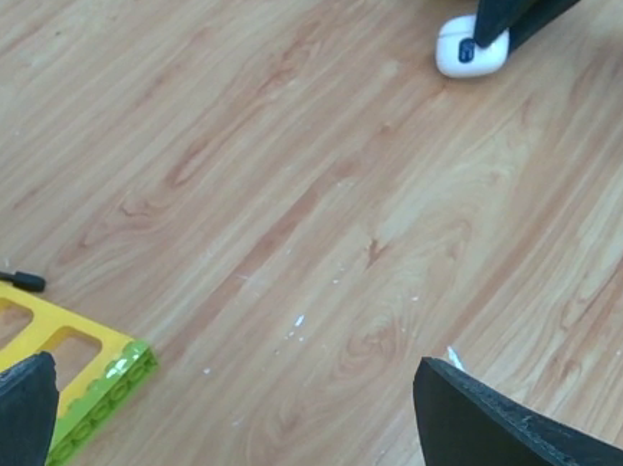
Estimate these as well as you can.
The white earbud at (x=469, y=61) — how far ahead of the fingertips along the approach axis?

approx. 36.4 cm

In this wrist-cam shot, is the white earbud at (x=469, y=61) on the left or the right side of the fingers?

right

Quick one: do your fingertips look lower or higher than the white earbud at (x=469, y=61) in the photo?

lower

